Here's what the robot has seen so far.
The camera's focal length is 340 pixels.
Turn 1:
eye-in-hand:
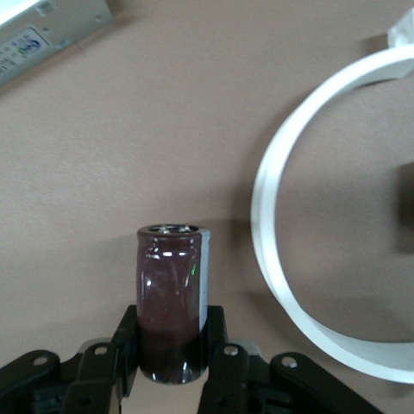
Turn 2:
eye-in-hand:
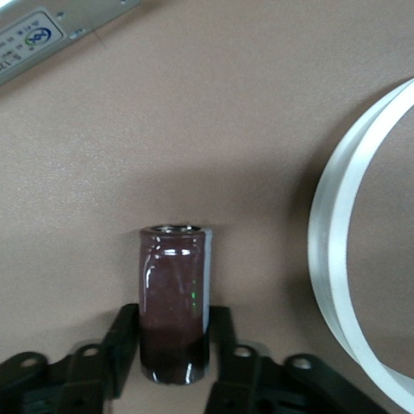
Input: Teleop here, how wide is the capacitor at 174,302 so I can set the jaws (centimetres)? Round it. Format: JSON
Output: {"estimate_cm": 3}
